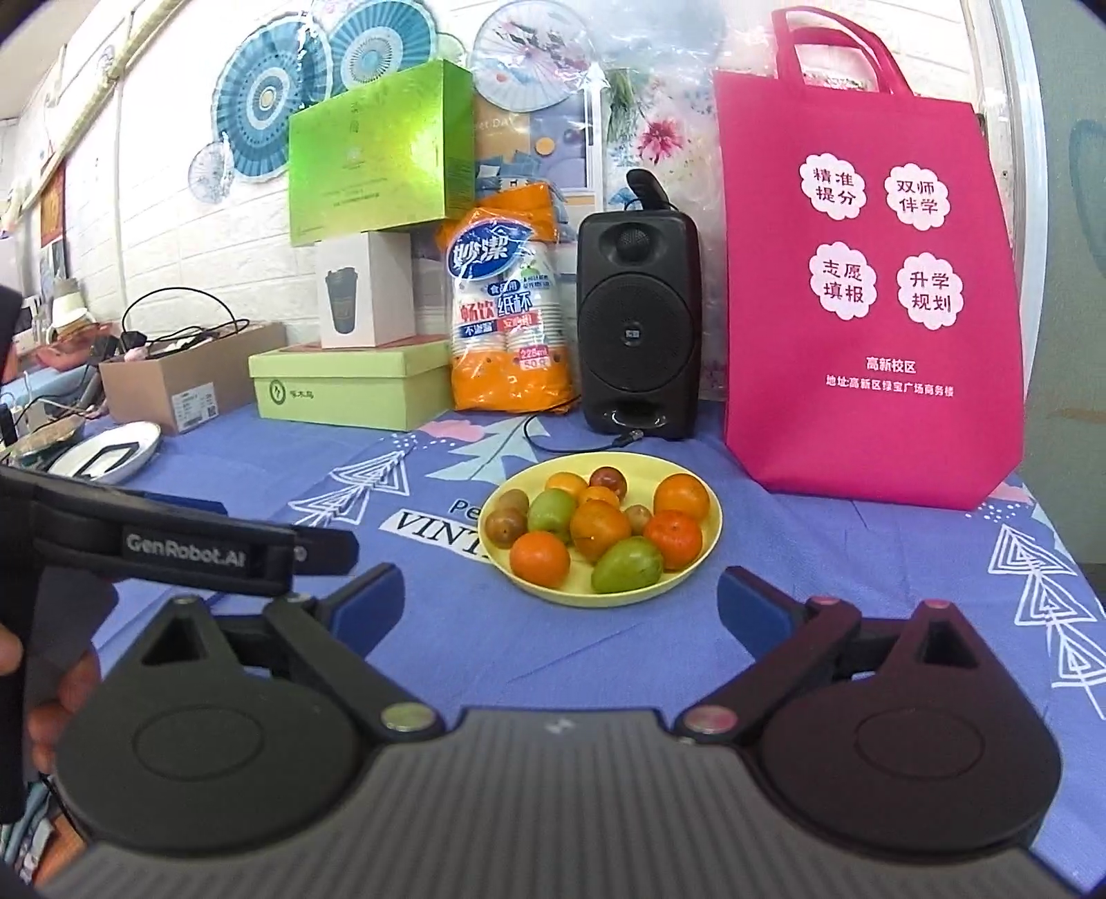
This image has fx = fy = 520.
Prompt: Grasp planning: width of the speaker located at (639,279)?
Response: approx. 12.3 cm

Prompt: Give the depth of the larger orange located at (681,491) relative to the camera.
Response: approx. 37.0 cm

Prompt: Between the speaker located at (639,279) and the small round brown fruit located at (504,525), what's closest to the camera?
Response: the small round brown fruit

